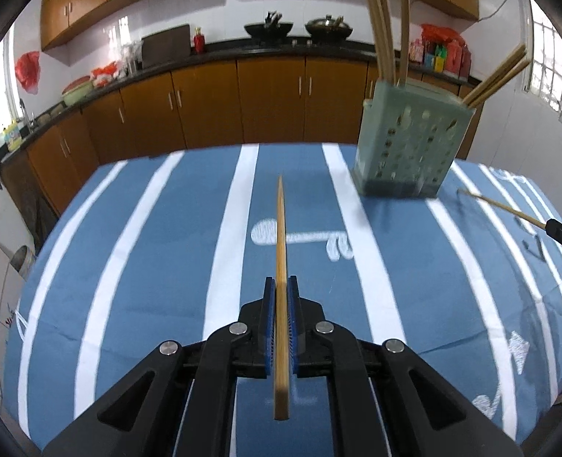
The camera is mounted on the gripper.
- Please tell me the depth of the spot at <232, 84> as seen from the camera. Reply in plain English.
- That's 42.6in.
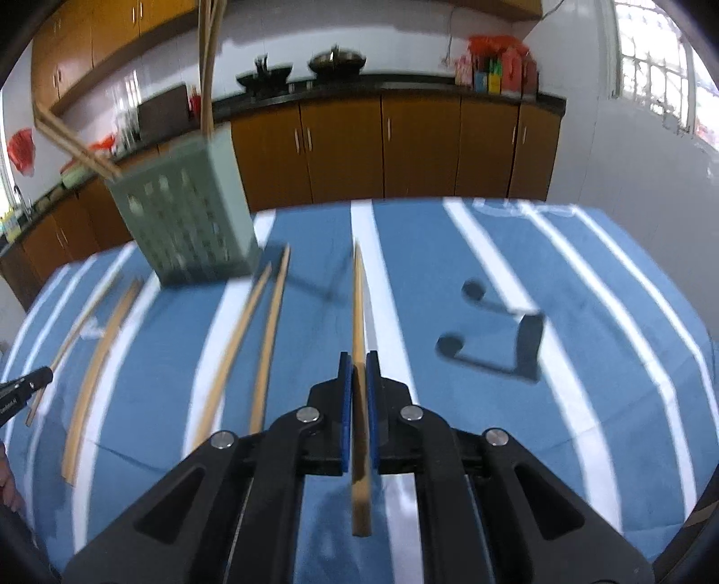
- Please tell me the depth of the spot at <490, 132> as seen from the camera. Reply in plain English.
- That's 47.8in.
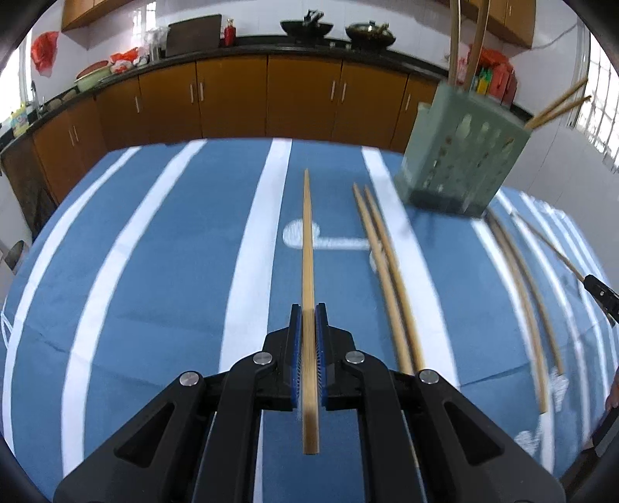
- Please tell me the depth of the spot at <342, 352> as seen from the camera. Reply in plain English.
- That's 3.2in.
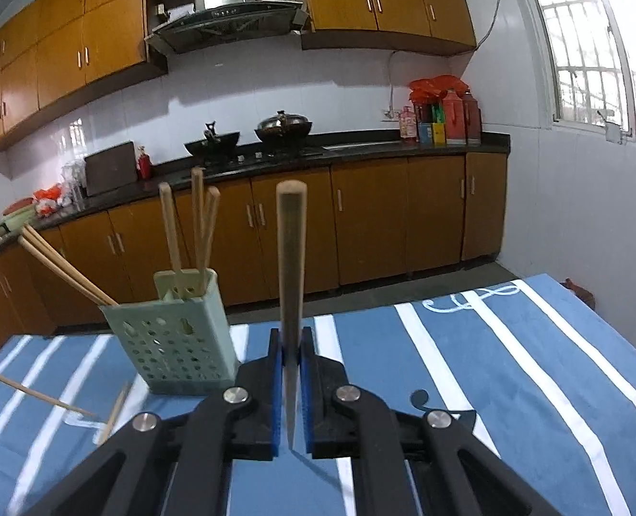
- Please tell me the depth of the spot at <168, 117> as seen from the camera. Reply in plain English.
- That's 62.9in.
